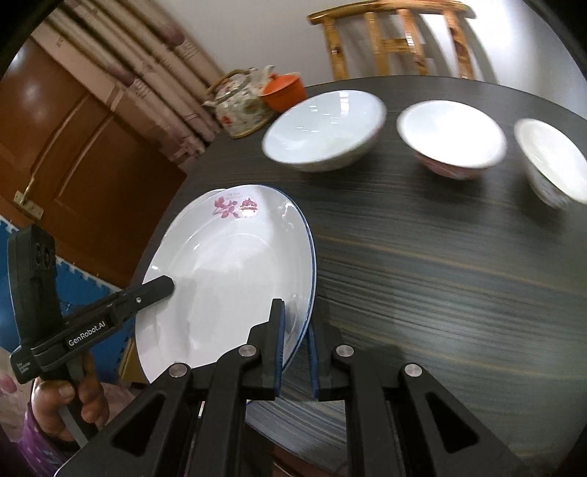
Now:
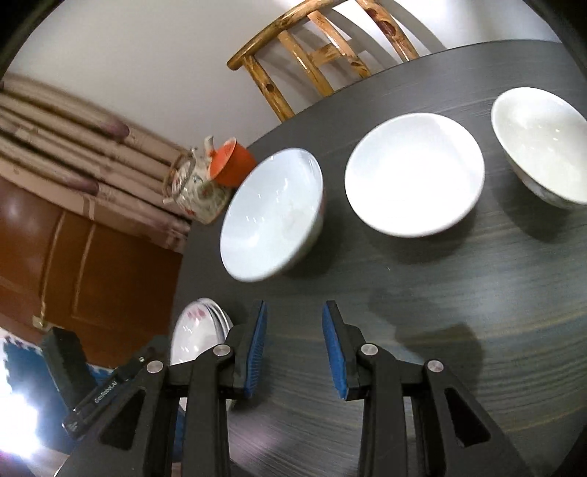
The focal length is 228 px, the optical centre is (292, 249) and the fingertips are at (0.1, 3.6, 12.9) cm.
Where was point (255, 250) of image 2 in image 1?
[295, 152]
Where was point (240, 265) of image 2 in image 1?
[282, 154]
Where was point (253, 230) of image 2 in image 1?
[299, 137]
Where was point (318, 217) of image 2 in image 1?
[365, 143]
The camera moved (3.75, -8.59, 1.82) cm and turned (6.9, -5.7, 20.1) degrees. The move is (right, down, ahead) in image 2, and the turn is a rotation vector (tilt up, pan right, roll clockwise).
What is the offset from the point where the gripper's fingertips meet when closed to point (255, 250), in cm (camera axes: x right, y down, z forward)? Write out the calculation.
In image 1: (295, 152)
Lens distortion: too large to triangulate
Depth ≈ 26.9 cm
Right of the camera = (x − centre x) × depth ÷ focal length = (255 − 292) × 26.9 ÷ 228 = -4.4 cm
Down from the camera = (y − centre y) × depth ÷ focal length = (250 − 249) × 26.9 ÷ 228 = 0.1 cm
Offset = (right, down, depth) − fingertips = (-4.4, 0.1, 26.9) − (0.1, 3.6, 12.9) = (-4.5, -3.5, 14.0) cm
Is that point where the fingertips would close? no
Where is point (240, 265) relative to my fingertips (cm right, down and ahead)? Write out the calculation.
In image 1: (282, 154)
Lens distortion: too large to triangulate
Depth ≈ 24.1 cm
Right of the camera ≈ -5.7 cm
Down from the camera ≈ 1.7 cm
Offset = (right, down, depth) − fingertips = (-5.7, 1.7, 24.1) − (0.1, 3.6, 12.9) = (-5.8, -1.9, 11.2) cm
Is that point where the fingertips would close? no
